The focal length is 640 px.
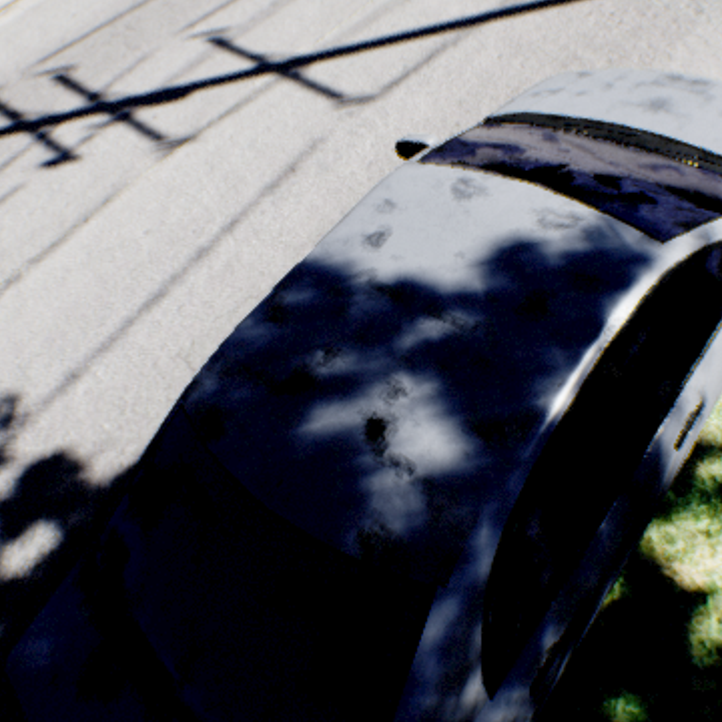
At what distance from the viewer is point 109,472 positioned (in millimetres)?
4337

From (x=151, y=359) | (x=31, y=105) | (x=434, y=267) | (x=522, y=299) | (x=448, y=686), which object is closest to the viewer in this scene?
(x=448, y=686)

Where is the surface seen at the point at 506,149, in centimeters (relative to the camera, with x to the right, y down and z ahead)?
(74, -108, 316)

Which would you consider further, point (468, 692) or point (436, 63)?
point (436, 63)

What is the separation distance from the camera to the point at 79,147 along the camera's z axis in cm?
633

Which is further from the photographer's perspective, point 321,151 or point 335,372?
point 321,151

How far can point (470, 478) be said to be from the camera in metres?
2.03

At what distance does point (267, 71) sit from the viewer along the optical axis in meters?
6.37

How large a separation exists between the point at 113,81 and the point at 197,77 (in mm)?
981

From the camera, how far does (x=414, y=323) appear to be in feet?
7.80

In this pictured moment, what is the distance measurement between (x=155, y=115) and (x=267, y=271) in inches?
101

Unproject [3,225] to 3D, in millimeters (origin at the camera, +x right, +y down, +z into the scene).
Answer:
(-3178, -1229, 5928)

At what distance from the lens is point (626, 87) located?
3757 millimetres

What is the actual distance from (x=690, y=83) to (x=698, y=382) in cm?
219

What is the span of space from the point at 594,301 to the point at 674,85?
2.31 metres

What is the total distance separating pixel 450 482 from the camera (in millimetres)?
2044

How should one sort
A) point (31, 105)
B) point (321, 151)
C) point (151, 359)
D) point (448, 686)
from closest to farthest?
1. point (448, 686)
2. point (151, 359)
3. point (321, 151)
4. point (31, 105)

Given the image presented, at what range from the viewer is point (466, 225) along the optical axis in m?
2.61

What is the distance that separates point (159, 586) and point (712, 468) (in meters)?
2.82

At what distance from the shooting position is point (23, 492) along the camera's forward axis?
4.40 meters

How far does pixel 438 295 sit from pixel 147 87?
553cm

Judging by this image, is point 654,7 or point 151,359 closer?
point 151,359

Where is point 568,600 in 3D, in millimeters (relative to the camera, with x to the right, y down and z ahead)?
(739, 839, 2248)
